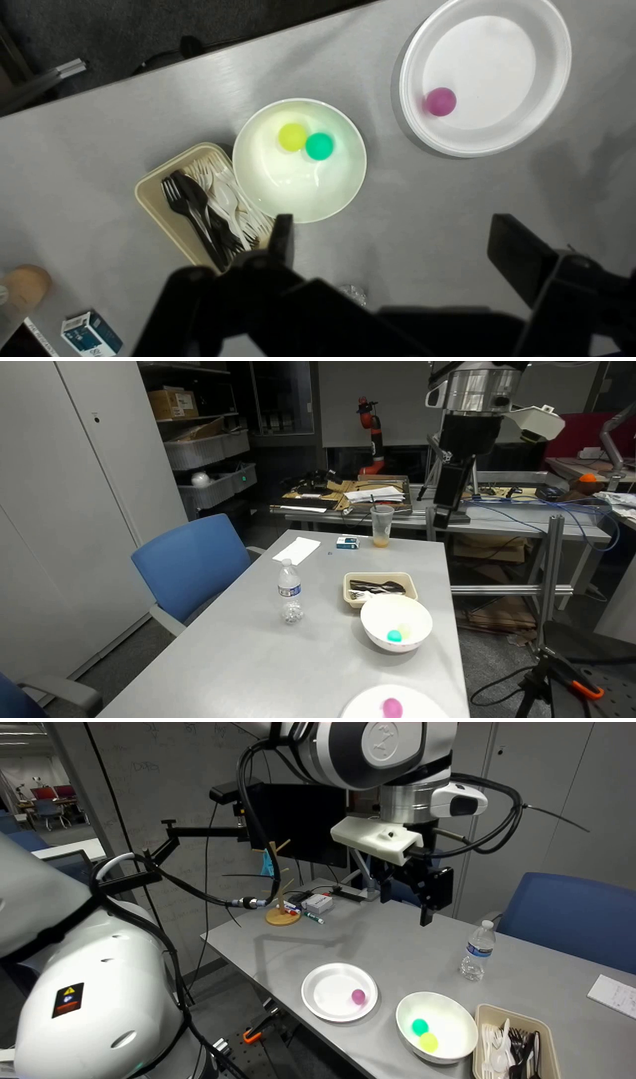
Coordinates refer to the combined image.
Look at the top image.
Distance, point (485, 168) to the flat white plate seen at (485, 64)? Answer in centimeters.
16.1 cm.
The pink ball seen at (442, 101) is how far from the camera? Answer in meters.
0.489 m.
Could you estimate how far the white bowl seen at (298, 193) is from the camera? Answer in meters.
0.548 m.
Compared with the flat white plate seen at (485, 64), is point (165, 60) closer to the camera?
No.
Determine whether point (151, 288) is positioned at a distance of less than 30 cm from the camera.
No.
